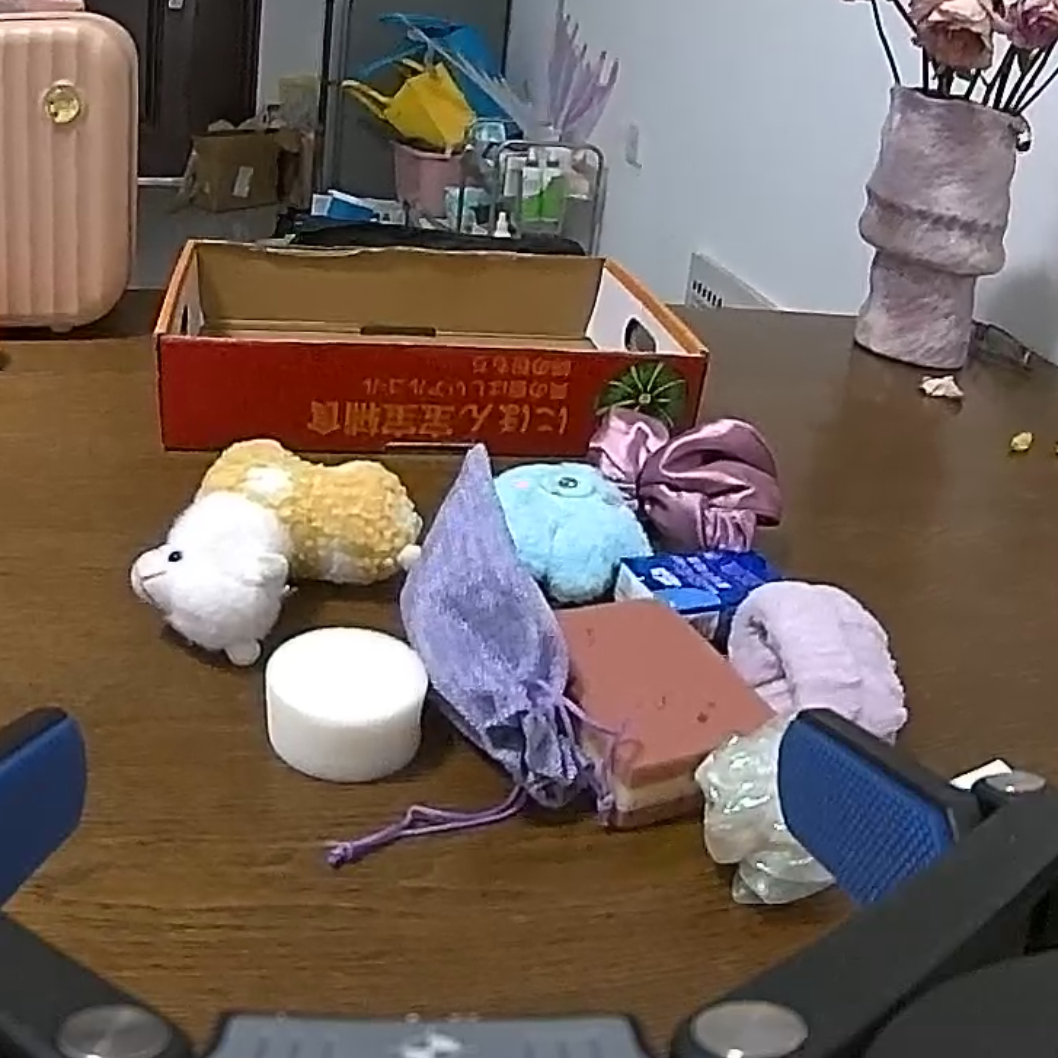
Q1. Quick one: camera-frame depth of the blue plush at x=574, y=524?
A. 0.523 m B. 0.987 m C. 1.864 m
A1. A

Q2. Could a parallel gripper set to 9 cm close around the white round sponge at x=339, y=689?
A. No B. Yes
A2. B

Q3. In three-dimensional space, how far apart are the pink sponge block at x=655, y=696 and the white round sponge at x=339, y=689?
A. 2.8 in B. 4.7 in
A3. B

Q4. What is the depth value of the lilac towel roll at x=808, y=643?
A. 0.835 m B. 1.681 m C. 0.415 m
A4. C

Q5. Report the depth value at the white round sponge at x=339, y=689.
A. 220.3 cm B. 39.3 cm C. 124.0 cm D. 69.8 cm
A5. B

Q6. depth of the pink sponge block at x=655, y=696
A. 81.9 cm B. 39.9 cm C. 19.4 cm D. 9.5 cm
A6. B

